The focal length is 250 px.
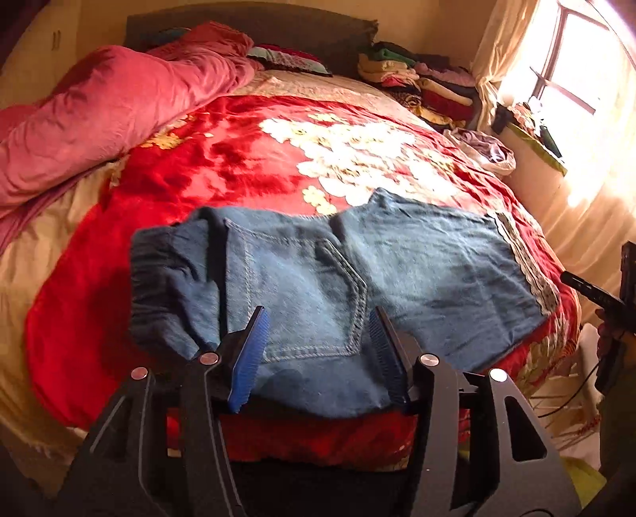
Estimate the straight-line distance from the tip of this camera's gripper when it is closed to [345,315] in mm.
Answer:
59

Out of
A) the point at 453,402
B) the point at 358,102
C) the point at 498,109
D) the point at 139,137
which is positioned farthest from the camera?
the point at 498,109

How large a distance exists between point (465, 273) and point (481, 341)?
81mm

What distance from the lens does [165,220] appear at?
21.6cm

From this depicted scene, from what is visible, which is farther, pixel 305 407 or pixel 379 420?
pixel 379 420

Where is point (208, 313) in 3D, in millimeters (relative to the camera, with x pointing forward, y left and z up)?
(132, 64, -35)

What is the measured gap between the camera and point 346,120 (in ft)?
1.771

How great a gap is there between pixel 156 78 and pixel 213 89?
289mm

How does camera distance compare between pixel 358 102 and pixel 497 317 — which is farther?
pixel 358 102

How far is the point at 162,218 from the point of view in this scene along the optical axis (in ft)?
0.712

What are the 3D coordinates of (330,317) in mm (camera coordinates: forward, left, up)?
(179, -9, -47)

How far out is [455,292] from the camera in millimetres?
226

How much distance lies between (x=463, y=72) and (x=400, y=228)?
7.105 ft

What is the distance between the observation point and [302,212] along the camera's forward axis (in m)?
0.263

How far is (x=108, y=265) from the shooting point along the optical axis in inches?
6.29

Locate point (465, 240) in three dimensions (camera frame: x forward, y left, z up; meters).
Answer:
(0.284, -0.197, 0.018)

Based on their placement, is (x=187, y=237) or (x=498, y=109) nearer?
(x=187, y=237)

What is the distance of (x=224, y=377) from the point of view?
0.068 meters

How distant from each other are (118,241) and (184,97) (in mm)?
416

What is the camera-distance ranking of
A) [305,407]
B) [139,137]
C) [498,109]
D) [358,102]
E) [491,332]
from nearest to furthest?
1. [305,407]
2. [491,332]
3. [139,137]
4. [358,102]
5. [498,109]

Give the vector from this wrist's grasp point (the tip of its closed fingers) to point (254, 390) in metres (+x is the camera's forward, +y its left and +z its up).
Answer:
(-0.016, 0.033, -0.038)

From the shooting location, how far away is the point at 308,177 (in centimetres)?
30.6

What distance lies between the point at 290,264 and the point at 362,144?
0.337 metres

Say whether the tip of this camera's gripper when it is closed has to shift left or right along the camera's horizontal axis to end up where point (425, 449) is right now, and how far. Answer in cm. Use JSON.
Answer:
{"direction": "right", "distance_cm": 2.5}

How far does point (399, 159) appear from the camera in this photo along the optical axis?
43.4 cm

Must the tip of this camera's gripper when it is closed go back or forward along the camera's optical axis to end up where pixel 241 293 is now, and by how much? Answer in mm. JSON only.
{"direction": "forward", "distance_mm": 21}

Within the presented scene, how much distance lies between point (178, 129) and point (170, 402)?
483mm
